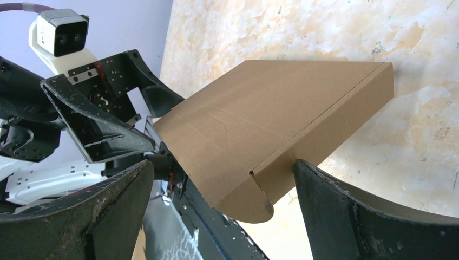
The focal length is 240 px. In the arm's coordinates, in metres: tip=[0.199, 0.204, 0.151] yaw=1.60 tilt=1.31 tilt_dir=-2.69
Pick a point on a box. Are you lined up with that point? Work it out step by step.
Box: pixel (277, 112)
Going straight down, the gripper lands at: (228, 164)
Gap right in the image ≈ 0.005 m
Gap up in the image ≈ 0.041 m
Image right, in the arm's axes = (cos(yaw), sin(yaw)) = (cos(1.60), sin(1.60)) = (-0.029, 1.000)
Image up, in the arm's axes = (-sin(yaw), cos(yaw)) = (-1.000, -0.029)
Move = gap right × image right + gap up × image up = 0.005 × (-0.029, 1.000) + 0.041 × (-1.000, -0.029) = (-0.041, 0.004) m
Goal = tip + move = (0.199, 0.204) + (-0.041, 0.004) = (0.158, 0.208) m
Distance to move = √((-0.041)² + 0.004²) = 0.041 m
Lined up (within 0.02 m)? 0.041 ≥ 0.02, so no
